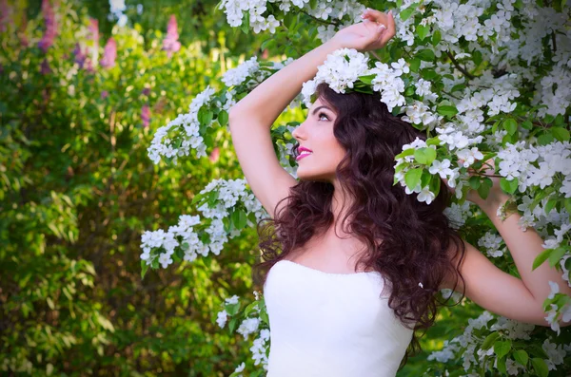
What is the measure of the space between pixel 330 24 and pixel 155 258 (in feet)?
3.17

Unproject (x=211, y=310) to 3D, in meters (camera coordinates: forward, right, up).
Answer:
(4.70, -0.45, -0.75)

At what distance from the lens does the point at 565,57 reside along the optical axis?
233 centimetres

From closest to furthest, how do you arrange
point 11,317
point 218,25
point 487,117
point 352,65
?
point 352,65 < point 487,117 < point 11,317 < point 218,25

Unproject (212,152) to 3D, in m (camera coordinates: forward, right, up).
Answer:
(4.55, -0.43, 0.21)

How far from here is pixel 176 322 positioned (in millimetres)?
4836

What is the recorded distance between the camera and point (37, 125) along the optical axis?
4969 millimetres

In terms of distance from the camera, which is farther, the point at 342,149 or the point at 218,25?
the point at 218,25

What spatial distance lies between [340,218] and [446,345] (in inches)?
47.3

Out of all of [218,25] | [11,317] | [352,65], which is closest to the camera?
[352,65]

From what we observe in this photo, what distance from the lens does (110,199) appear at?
4797mm

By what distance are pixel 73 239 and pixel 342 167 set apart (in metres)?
2.84

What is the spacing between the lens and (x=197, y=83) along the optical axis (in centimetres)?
480

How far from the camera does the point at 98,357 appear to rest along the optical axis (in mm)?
4977

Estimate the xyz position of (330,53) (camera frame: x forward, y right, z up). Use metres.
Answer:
(2.13, 0.13, 0.38)

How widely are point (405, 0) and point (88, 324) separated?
3204 mm

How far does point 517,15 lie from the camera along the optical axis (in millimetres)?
2338

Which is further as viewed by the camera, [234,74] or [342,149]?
[234,74]

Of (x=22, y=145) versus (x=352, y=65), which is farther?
(x=22, y=145)

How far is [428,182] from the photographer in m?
1.61

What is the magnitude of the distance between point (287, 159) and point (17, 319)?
2.87 metres

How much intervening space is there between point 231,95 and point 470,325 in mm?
1125

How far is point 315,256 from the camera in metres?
2.04
